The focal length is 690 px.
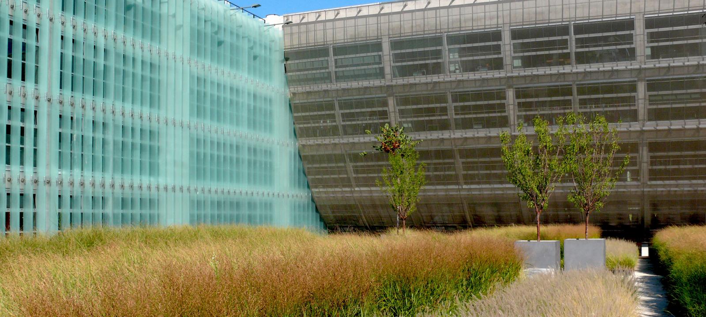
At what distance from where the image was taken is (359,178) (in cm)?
4238

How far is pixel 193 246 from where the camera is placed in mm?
13758

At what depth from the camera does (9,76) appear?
80.1 feet

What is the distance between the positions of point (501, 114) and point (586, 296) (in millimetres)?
28298

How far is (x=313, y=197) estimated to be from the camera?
4441cm

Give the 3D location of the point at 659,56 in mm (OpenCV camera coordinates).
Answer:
(15511, -5200, 34938)

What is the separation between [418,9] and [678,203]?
701 inches

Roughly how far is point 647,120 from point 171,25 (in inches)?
970

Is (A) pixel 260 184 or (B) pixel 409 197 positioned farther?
(A) pixel 260 184

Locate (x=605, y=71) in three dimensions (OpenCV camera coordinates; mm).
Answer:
(13148, -4536, 35875)

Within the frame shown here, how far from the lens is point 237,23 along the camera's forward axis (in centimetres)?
3803

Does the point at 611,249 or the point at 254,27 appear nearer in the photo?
the point at 611,249

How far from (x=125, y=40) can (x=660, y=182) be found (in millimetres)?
28357

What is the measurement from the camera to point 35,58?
25.3 m

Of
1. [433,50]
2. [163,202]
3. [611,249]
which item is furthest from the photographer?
[433,50]

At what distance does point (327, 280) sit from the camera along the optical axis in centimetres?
887

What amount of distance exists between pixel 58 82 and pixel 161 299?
22050mm

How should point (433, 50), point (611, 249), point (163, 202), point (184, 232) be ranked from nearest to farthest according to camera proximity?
1. point (184, 232)
2. point (611, 249)
3. point (163, 202)
4. point (433, 50)

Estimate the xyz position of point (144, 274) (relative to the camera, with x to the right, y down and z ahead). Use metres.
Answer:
(-2.41, 1.35, 7.95)

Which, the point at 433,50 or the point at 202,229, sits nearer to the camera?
the point at 202,229

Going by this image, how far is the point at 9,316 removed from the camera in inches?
267

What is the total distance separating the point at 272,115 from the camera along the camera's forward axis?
40781 mm

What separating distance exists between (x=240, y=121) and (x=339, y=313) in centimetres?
3001
